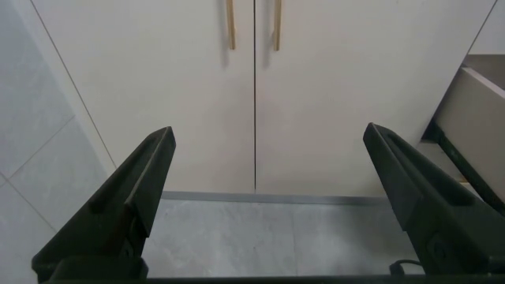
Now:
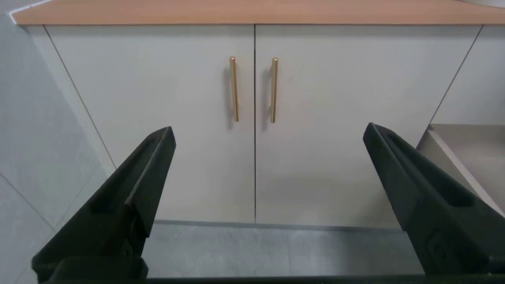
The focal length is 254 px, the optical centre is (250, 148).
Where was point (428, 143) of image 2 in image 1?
[462, 85]
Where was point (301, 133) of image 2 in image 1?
[310, 70]
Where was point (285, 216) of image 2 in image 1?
[289, 184]
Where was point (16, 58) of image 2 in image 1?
out of view
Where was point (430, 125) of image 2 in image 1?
[465, 60]
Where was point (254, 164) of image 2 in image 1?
[254, 114]
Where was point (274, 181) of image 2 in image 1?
[277, 138]
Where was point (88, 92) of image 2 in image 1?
[55, 16]
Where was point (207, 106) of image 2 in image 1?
[198, 32]
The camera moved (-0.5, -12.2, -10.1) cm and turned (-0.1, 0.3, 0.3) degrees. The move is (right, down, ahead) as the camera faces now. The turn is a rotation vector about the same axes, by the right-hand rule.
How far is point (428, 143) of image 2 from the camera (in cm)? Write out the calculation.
Same point in image 1: (462, 85)
Lens distortion: too large to triangulate
Depth by eye ≈ 58.4 cm
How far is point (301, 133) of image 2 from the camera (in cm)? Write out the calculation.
Same point in image 1: (310, 70)
Lens distortion: small
Without the rotation = (310, 70) rotated by (0.1, -0.3, -0.3) degrees = (308, 69)
Parallax in y = 69 − 133 = -64 px
Pixels from centre = 69 − 148 = -79 px
Depth = (focal length × move down − pixels from centre × move ahead) / parallax = (254 × (-12.2) − (-79) × (-10.1)) / (-64) = (-3098.8 − 797.9) / (-64) = -3896.7 / (-64) = 60.9 cm
